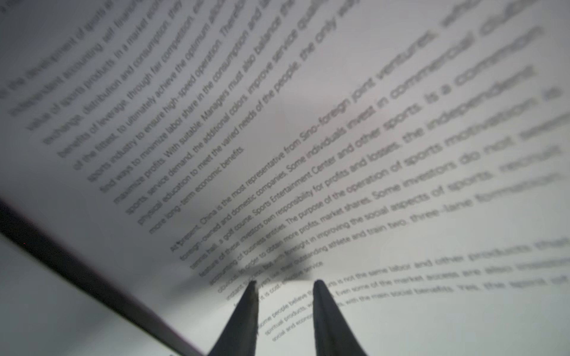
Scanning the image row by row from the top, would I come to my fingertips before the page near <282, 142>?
no
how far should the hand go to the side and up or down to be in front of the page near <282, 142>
left by 0.0 centimeters and up by 6.5 centimeters
